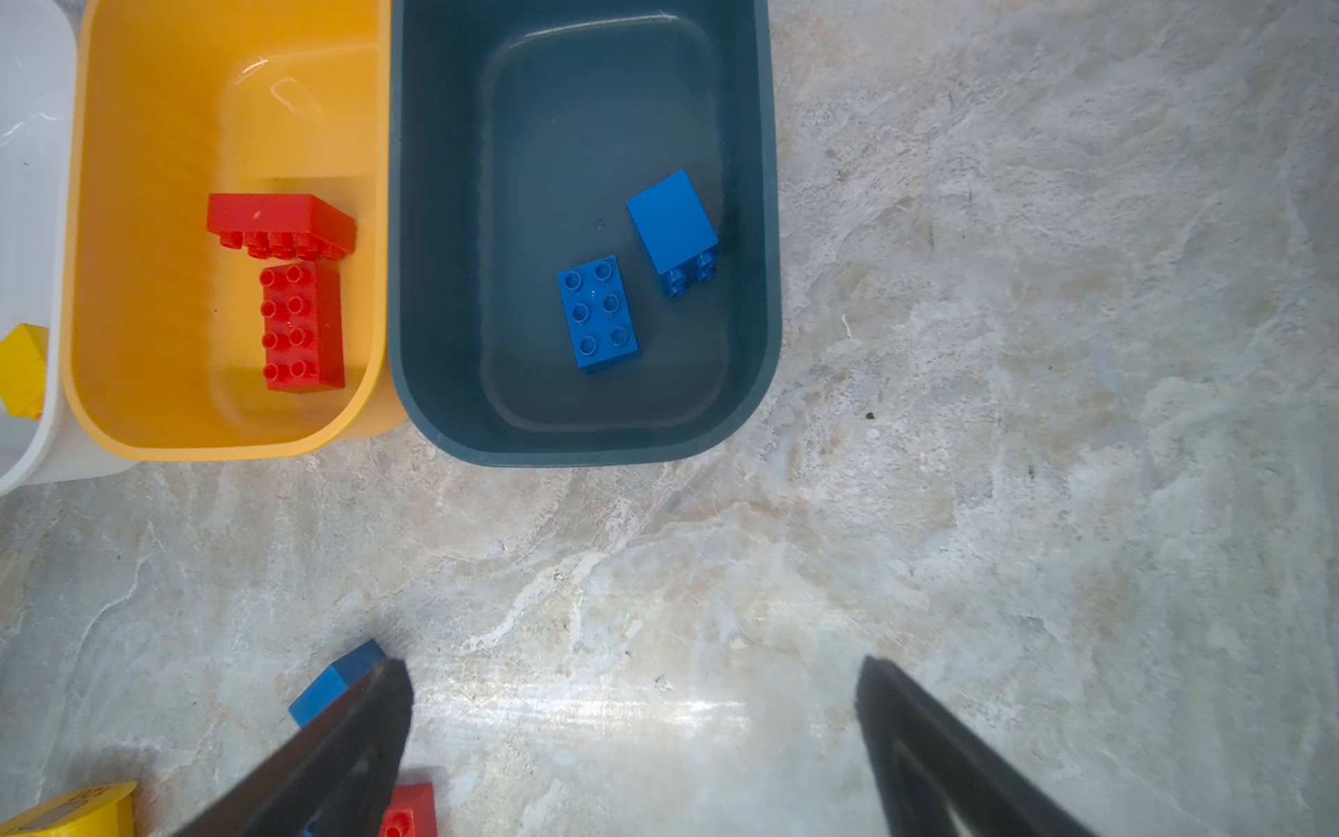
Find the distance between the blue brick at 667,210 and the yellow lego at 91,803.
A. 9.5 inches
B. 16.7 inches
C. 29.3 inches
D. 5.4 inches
B
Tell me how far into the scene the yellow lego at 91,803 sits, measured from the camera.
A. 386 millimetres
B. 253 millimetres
B
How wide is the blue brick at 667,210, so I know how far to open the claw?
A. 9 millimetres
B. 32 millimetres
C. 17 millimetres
B
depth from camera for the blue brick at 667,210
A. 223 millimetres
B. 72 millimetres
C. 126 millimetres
A
